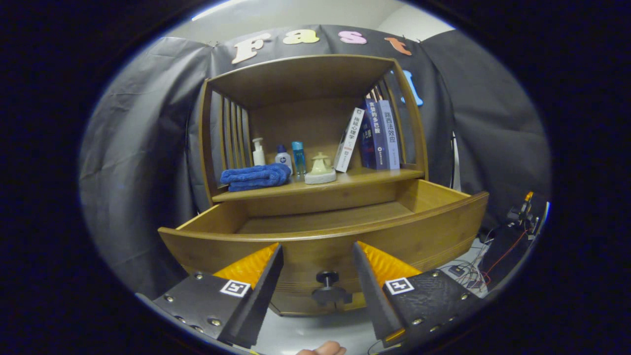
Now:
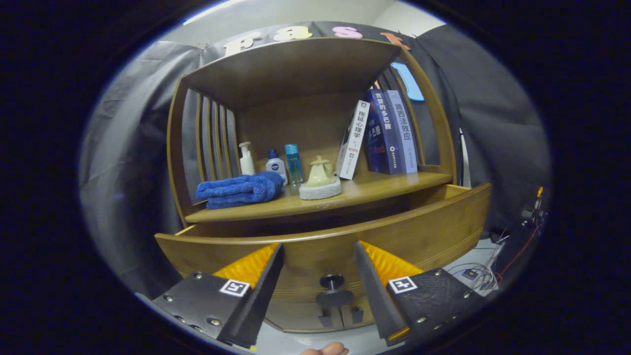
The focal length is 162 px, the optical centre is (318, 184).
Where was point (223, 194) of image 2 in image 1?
[245, 179]
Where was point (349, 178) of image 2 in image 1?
[343, 171]
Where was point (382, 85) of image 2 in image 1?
[377, 93]
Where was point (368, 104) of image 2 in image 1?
[362, 111]
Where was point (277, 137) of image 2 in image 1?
[285, 135]
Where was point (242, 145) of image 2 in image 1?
[255, 140]
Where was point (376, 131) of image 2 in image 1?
[368, 134]
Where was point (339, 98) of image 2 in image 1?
[340, 103]
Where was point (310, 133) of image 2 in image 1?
[313, 132]
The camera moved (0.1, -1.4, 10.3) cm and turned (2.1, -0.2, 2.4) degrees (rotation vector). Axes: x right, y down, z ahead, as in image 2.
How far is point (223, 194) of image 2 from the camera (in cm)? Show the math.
Same point in image 1: (245, 179)
Lens distortion: too large to triangulate
Estimated depth ≈ 27.1 cm
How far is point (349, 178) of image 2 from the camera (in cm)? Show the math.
Same point in image 1: (343, 171)
Lens distortion: small
Without the rotation = (343, 171) rotated by (-2.1, 0.2, -2.4) degrees = (343, 176)
Parallax in x = 343 − 349 = -6 px, too small to triangulate
Estimated depth ≈ 40.4 cm
